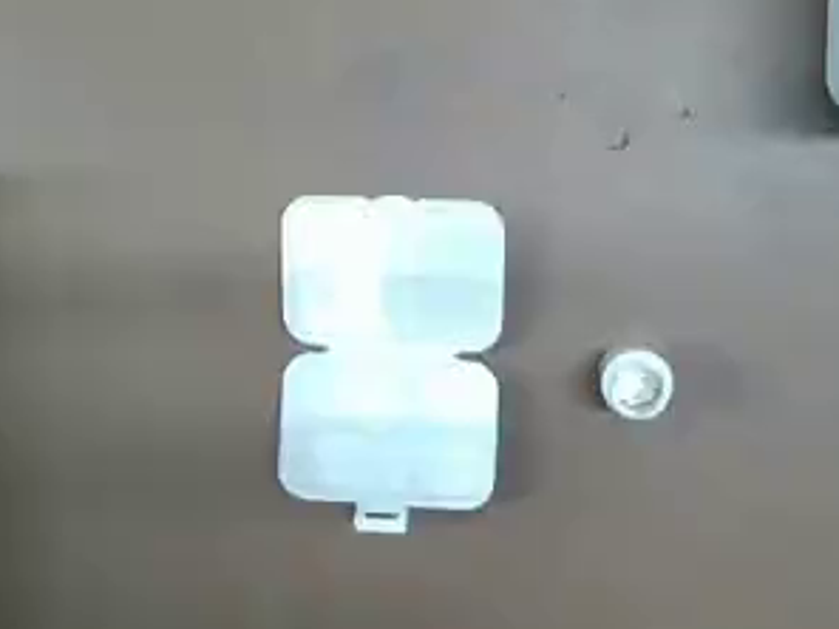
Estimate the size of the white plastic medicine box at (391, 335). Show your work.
Actual span ≈ 16.4 cm
Opposite edges: (389, 531), (393, 200)
Span in pixels = sqrt((393 - 389)^2 + (531 - 200)^2) = 331 px
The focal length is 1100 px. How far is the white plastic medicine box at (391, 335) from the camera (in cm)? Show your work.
Depth = focal length * actual span / span in pixels = 1100 * 16.4 / 331 = 54.5 cm
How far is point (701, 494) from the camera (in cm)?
56.2
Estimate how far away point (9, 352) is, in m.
0.590
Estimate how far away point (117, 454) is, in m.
0.593
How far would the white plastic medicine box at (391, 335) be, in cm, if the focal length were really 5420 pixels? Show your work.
Depth = focal length * actual span / span in pixels = 5420 * 16.4 / 331 = 268.5 cm
